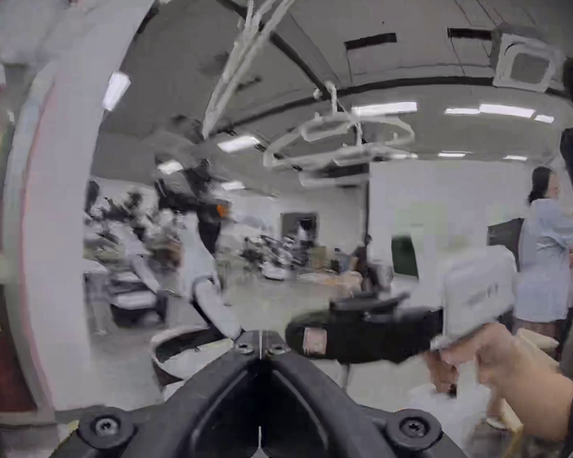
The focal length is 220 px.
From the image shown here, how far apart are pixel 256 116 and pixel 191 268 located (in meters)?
4.095

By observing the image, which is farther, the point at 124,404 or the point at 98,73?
the point at 124,404

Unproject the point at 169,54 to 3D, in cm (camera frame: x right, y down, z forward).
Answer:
(-189.8, -306.3, 273.4)

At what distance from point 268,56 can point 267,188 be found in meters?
3.977

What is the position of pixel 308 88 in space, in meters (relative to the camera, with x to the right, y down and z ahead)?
(0.477, -2.584, 3.630)

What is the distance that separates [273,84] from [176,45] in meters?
1.892

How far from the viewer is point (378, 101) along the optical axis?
3492mm

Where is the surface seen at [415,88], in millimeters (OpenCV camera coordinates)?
(2210, -2315, 2896)

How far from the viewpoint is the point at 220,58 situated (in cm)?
304.0

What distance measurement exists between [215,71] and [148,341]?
4.288m

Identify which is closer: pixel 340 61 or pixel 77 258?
pixel 77 258

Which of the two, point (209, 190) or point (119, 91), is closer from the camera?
point (209, 190)

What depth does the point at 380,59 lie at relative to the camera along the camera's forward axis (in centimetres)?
273.9

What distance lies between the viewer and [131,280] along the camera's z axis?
2251 millimetres

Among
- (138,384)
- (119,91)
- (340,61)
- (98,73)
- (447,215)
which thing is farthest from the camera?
(447,215)

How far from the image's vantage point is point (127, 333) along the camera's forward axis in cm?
164.1

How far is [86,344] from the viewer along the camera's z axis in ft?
2.217

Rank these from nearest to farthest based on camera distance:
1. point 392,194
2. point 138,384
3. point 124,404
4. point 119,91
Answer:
point 124,404 → point 138,384 → point 119,91 → point 392,194

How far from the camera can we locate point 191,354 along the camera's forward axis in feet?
3.640

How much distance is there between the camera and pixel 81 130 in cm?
66.0

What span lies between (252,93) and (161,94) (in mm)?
1872

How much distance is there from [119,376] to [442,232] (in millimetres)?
4833

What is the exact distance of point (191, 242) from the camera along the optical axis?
1.236 metres
